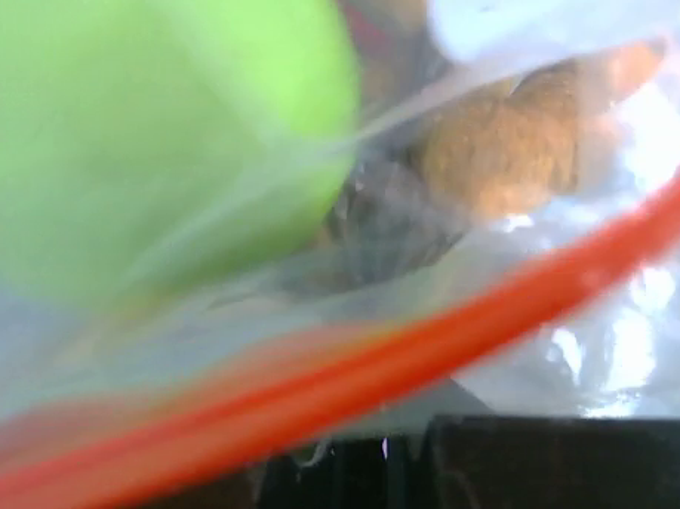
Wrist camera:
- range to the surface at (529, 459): 0.032 meters
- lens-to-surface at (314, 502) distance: 0.048 meters
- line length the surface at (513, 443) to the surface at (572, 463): 0.003 meters
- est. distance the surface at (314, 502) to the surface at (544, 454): 0.023 meters
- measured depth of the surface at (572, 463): 0.032 meters
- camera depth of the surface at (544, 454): 0.032 meters
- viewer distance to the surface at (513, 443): 0.033 meters
